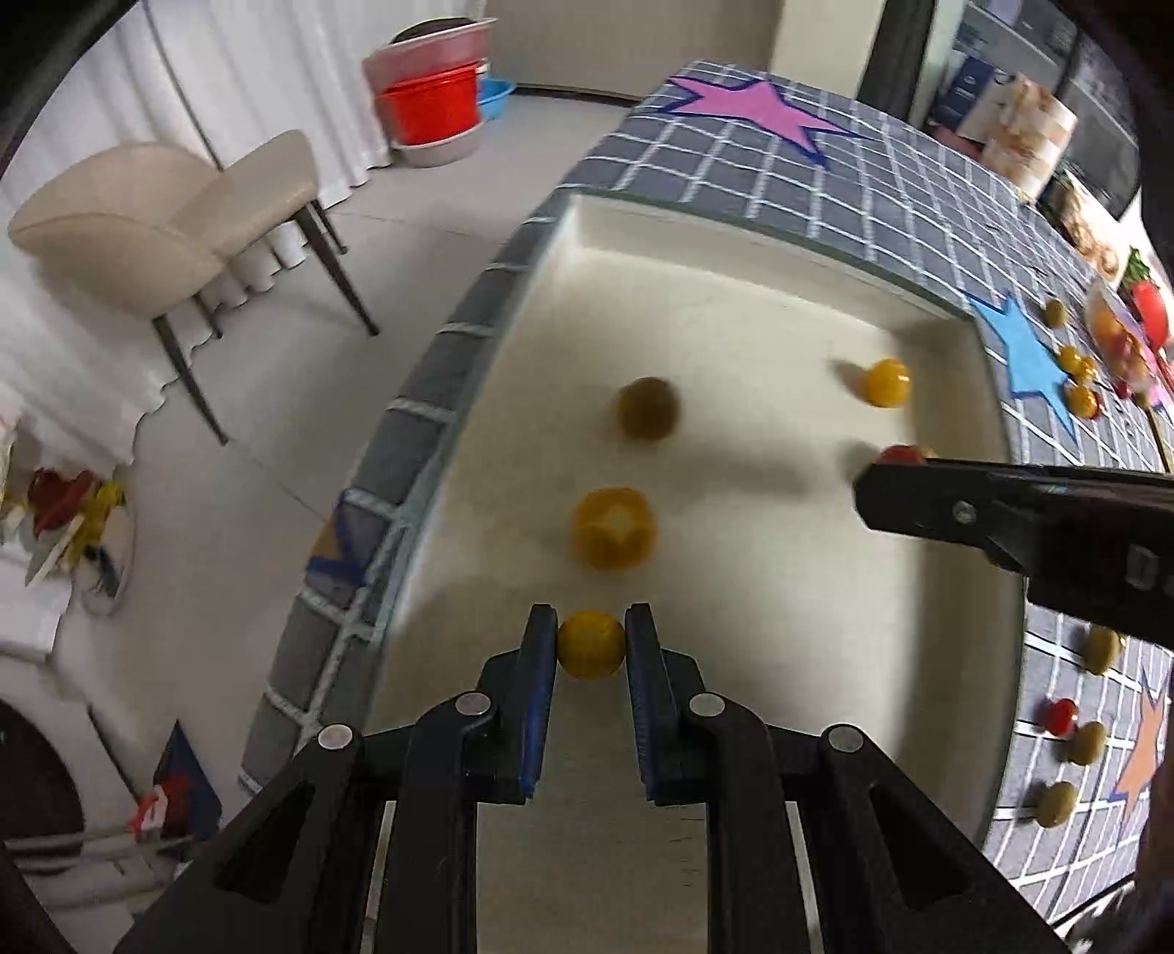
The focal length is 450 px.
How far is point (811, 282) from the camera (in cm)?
18.1
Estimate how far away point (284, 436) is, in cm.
80.3
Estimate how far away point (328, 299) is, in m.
0.937
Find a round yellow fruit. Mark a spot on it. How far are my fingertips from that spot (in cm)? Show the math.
Where the fingertips would meet: pixel (590, 619), depth ≈ 13.1 cm
Round yellow fruit: pixel (588, 637), depth ≈ 11.3 cm
Ahead = object depth − fingertip depth = 11.3 − 13.1 = -1.8 cm
Right of the fingertips ≈ 0.0 cm
Down from the fingertips ≈ 0.0 cm
Total distance = √(ahead² + right² + down²) = √((-1.8)² + 0.0² + 0.0²) = 1.8 cm
